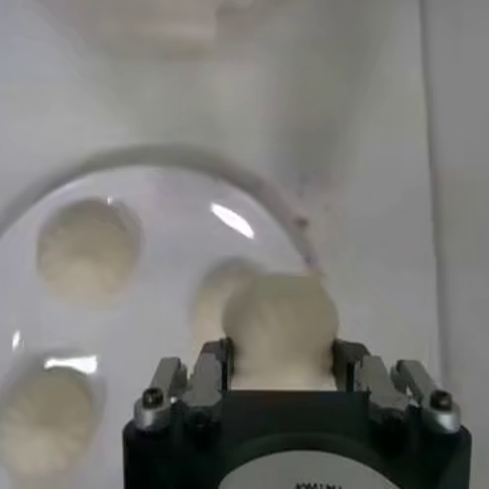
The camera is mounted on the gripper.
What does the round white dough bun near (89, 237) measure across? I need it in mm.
99
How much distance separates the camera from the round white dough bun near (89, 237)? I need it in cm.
40.9
